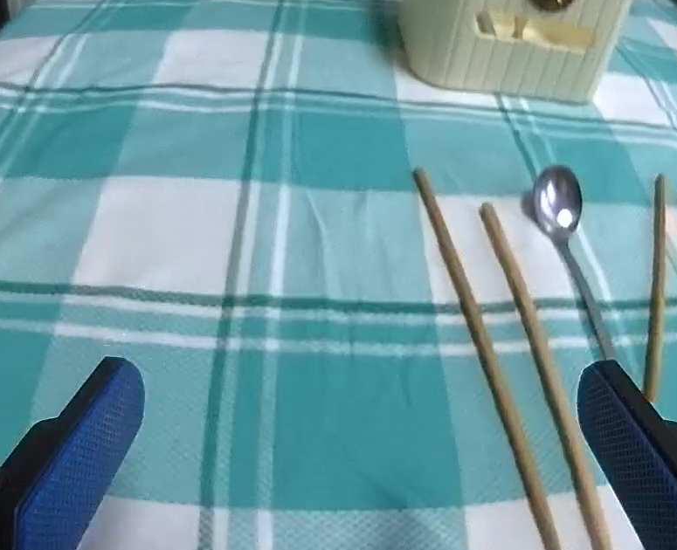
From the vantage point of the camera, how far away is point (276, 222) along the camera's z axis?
0.913ft

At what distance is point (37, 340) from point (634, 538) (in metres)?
0.27

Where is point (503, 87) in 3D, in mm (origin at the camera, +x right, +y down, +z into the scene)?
(125, -140, 376)

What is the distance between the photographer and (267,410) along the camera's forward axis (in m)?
0.21

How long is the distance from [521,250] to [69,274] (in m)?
0.23

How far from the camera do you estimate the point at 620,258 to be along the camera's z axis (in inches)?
11.22

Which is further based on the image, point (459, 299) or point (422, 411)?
point (459, 299)

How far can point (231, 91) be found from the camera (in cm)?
34.8

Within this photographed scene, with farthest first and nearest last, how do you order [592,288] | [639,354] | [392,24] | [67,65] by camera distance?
1. [392,24]
2. [67,65]
3. [592,288]
4. [639,354]

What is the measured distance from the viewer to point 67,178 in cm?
28.3

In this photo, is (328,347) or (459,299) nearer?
(328,347)

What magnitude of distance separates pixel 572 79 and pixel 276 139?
23.4 cm

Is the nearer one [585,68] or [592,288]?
[592,288]

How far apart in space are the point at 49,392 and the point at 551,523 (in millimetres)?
213

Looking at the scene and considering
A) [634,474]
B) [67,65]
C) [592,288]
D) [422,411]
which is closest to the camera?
[634,474]

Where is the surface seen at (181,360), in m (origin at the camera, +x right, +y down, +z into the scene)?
(-0.067, 0.038, 0.224)

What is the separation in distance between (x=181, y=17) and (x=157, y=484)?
0.38 meters

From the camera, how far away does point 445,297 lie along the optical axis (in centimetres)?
25.9

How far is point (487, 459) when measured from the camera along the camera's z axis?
20.7 cm

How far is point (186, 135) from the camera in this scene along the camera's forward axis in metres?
0.32

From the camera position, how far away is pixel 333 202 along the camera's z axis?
291 mm

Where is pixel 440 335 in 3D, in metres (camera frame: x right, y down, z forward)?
(0.047, 0.028, 0.244)

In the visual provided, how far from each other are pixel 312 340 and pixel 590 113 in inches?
11.78
